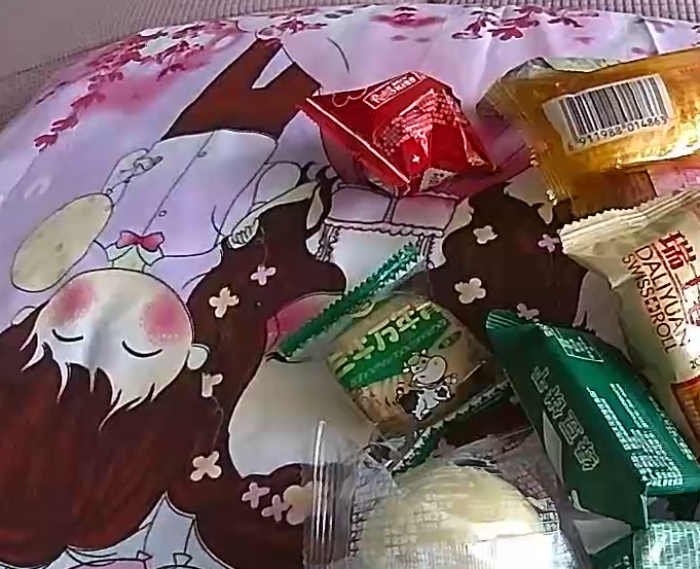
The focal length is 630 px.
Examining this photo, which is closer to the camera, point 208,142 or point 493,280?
point 493,280

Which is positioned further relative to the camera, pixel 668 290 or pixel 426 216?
pixel 426 216

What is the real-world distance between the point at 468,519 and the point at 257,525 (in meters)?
0.09

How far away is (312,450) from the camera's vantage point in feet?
0.75

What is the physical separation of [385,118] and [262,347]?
0.357 feet

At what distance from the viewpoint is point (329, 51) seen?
1.284ft

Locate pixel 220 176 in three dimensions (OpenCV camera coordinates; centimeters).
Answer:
(-6.8, -5.7, 32.2)

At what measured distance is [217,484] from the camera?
22.6cm

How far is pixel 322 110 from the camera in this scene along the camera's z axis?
0.941ft

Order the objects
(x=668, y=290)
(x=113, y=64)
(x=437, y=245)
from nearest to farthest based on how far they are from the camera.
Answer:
(x=668, y=290) → (x=437, y=245) → (x=113, y=64)

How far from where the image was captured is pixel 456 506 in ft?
0.55

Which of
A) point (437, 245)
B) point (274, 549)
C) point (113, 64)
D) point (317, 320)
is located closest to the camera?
point (274, 549)

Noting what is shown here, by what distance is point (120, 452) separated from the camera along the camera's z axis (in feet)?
0.79

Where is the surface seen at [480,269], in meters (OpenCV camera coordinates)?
(0.055, -0.007, 0.263)

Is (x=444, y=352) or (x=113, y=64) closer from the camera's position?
(x=444, y=352)

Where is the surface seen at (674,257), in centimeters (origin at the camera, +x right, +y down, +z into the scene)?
(9.9, -1.1, 17.7)

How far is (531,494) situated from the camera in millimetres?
172

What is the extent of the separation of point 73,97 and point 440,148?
30.1cm

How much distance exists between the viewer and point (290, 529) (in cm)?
20.9

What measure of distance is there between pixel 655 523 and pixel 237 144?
0.899 feet

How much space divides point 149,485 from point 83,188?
190 millimetres

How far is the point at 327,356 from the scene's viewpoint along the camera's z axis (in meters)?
0.23

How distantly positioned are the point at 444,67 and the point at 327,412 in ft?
0.74
